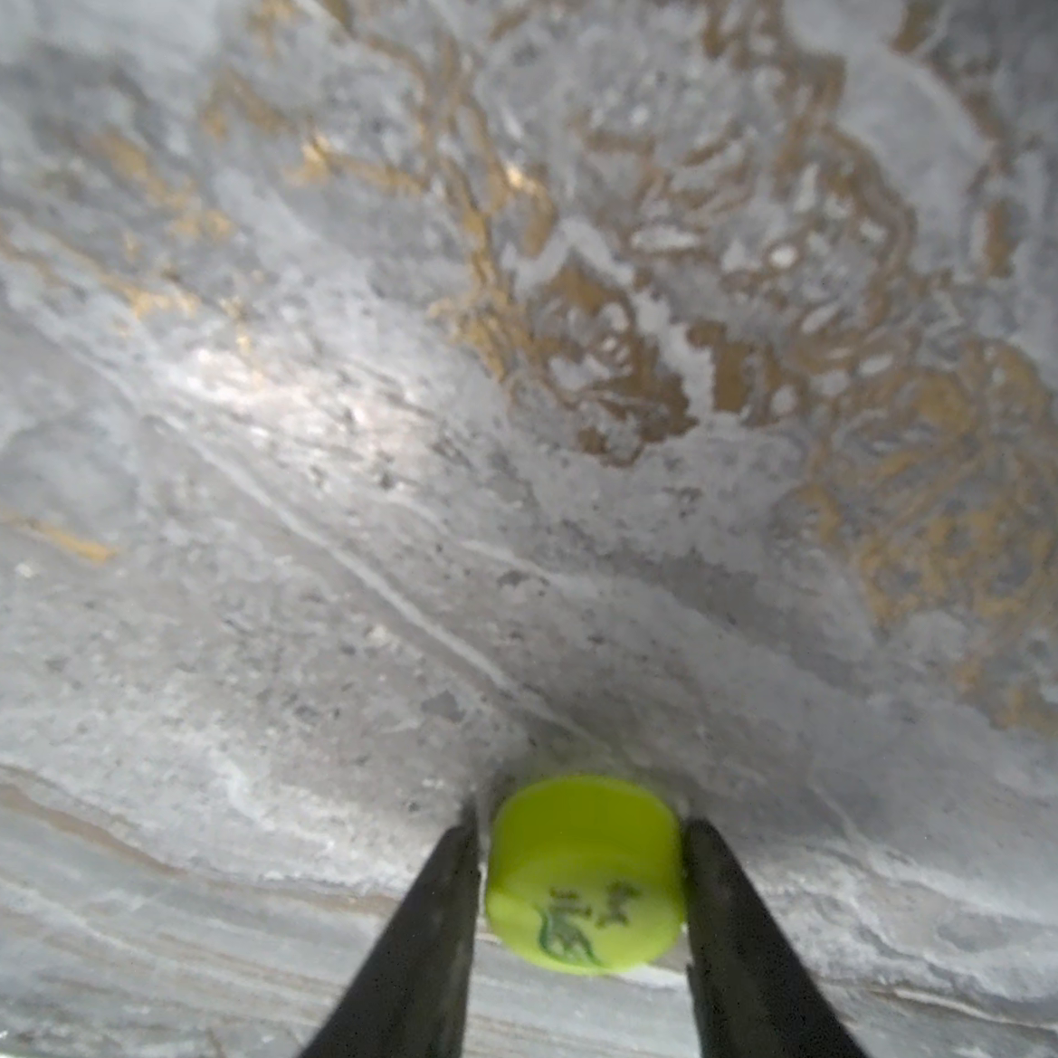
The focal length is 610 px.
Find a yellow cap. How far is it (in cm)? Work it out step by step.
Position in the image: (584, 888)
Endpoints: (488, 874), (681, 874)
Span in pixels = 681 - 488 = 193 px
True span ≈ 2.7 cm
Depth = focal length * true span / span in pixels = 610 * 2.7 / 193 = 8.5 cm
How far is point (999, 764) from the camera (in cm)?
8.5
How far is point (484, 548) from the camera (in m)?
0.071
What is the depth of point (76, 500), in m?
0.071
